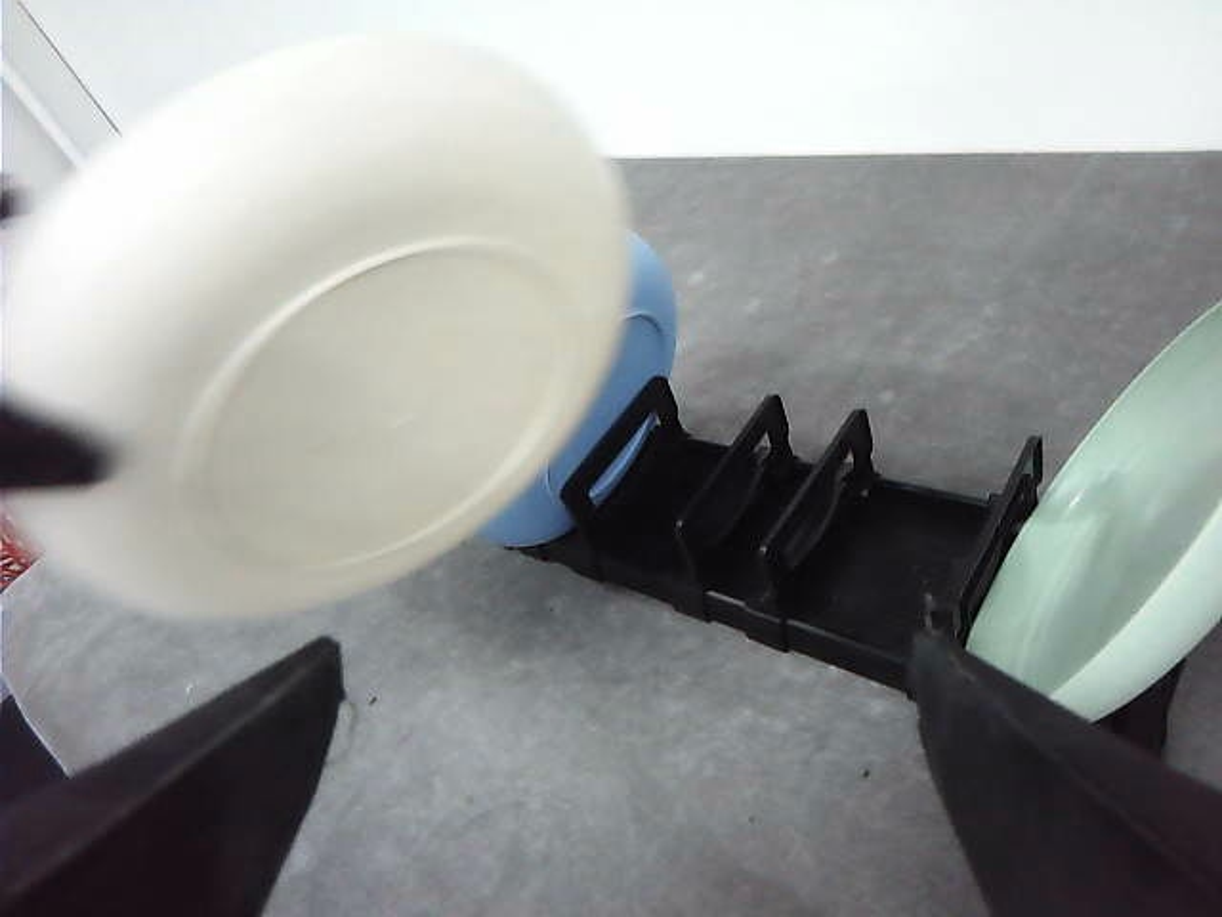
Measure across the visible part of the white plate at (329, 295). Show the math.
Real size ≈ 18.4 cm
Edges: (302, 49), (332, 597)
Size in pixels = √((332 - 302)² + (597 - 49)²) = 549 px
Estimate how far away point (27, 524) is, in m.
0.24
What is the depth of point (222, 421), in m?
0.25
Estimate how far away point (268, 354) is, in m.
0.25
